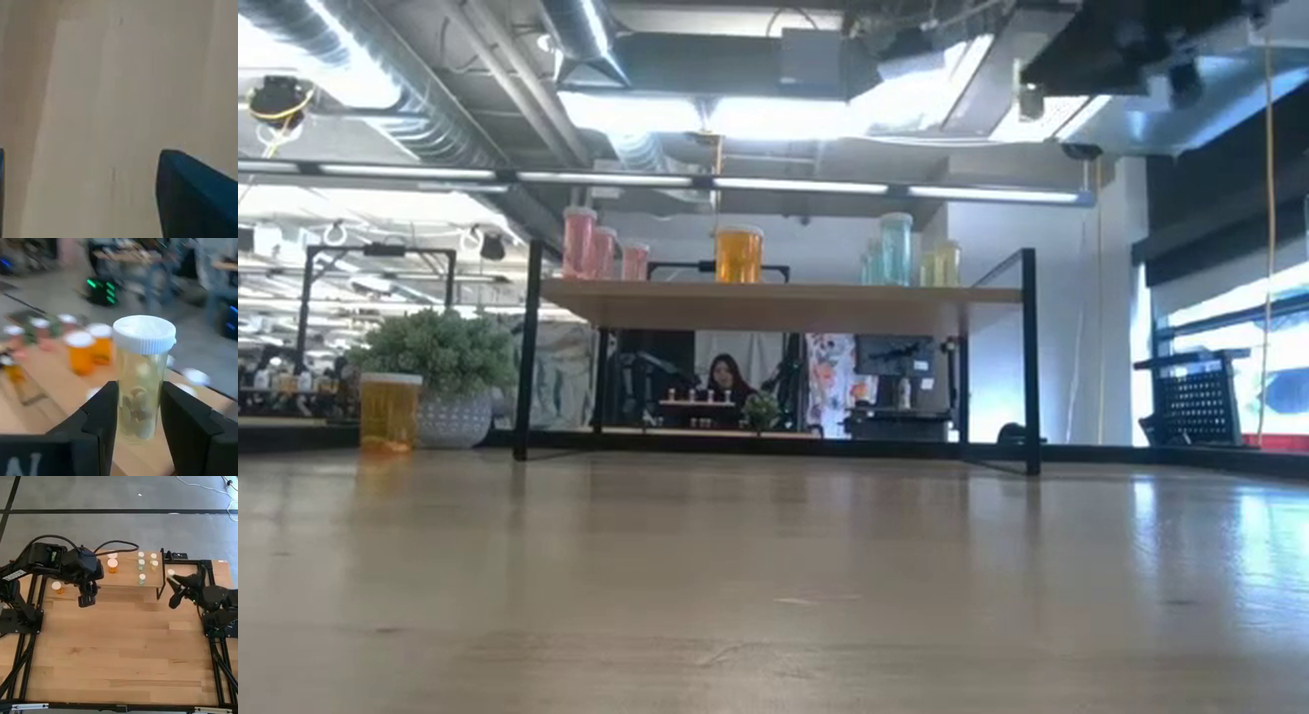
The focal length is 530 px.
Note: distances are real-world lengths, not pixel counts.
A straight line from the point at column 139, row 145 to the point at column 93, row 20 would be 0.126 meters long.
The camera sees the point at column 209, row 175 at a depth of 0.096 meters.
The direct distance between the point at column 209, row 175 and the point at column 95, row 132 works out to 0.388 meters.
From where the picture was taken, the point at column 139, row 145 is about 0.480 meters away.
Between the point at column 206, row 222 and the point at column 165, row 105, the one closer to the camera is the point at column 206, row 222.
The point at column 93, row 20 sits 0.500 meters from the camera.
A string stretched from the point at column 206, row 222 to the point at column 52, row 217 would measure 0.397 meters.
